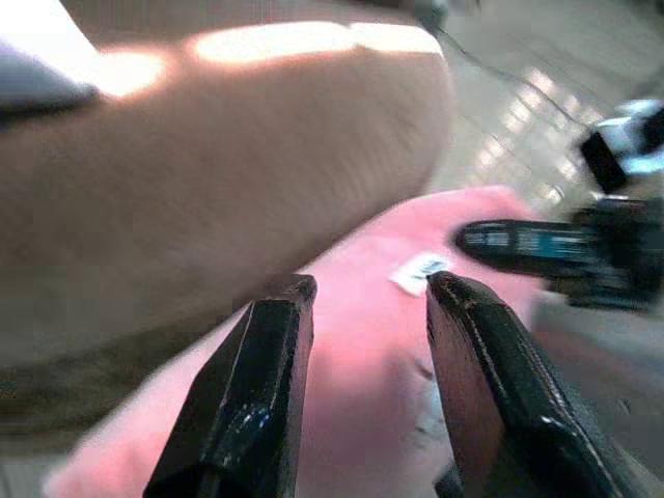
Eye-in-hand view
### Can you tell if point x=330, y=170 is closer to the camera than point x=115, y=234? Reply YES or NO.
NO

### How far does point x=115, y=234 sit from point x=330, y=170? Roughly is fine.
6 in

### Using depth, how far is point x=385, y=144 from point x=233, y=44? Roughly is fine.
6 in

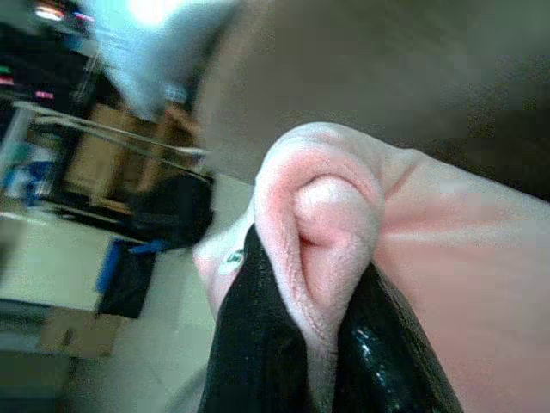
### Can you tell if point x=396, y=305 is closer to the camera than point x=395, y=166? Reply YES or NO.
YES

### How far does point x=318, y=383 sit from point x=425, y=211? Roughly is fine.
3 in

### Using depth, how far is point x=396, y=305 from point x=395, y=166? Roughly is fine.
3 in

